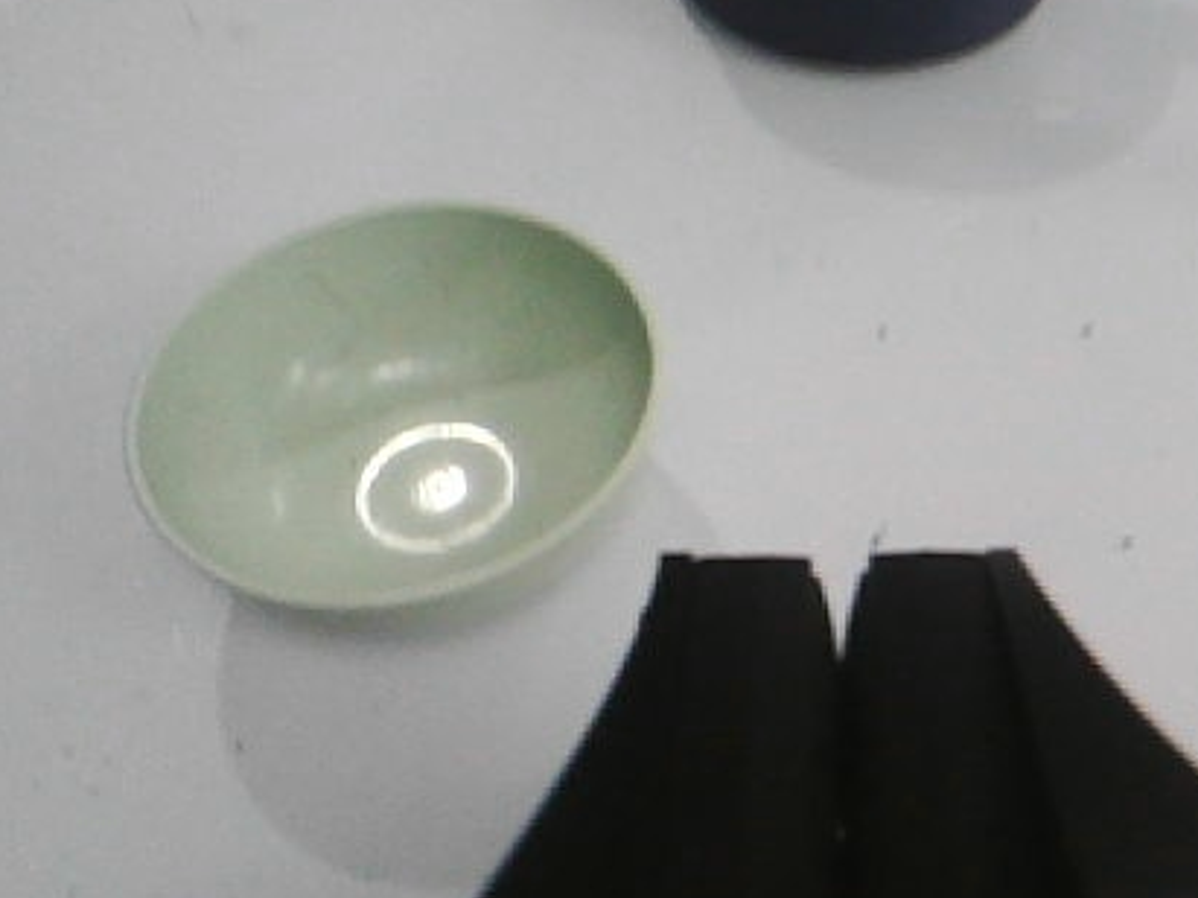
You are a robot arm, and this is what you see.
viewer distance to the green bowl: 45.0 centimeters.
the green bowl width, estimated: 13.7 centimeters.
